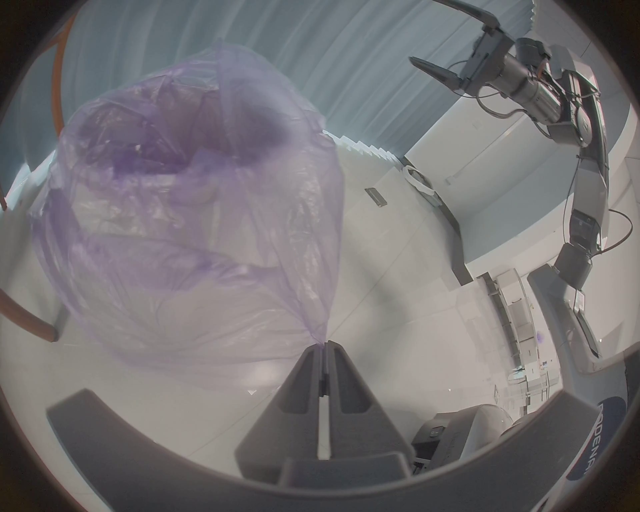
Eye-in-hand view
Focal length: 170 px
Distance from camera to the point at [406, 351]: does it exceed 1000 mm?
no

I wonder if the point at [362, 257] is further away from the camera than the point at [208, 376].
yes

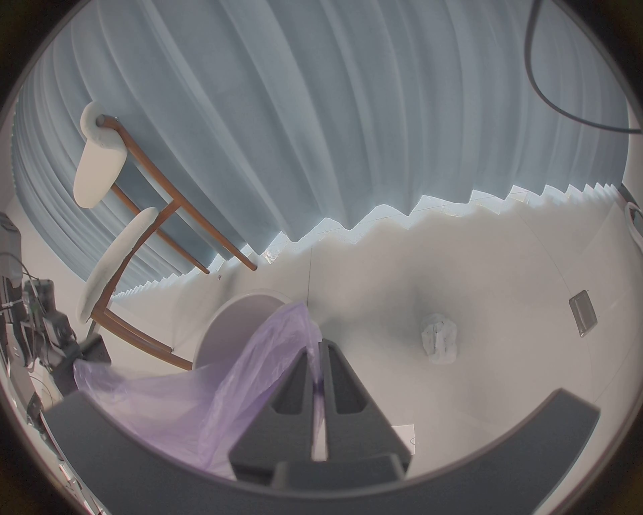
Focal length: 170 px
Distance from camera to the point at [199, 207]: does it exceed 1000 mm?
no

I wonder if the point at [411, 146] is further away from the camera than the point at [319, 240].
no

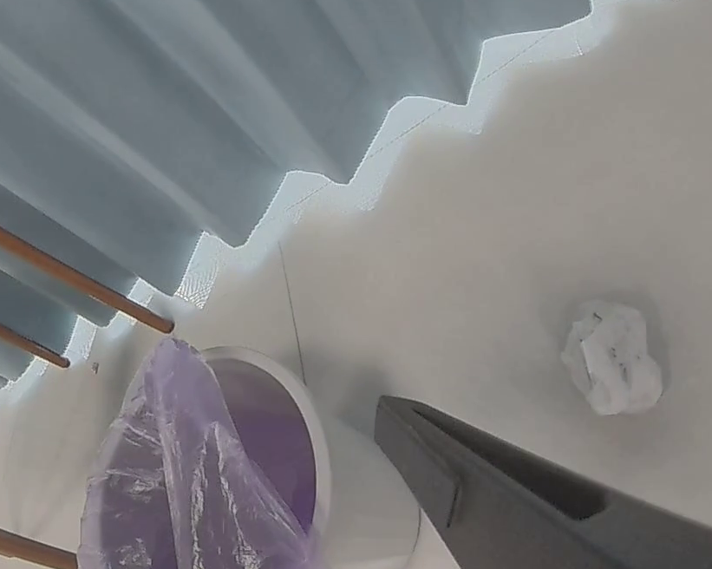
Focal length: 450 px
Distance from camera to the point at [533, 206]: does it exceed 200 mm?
yes

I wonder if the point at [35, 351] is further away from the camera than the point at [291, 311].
yes

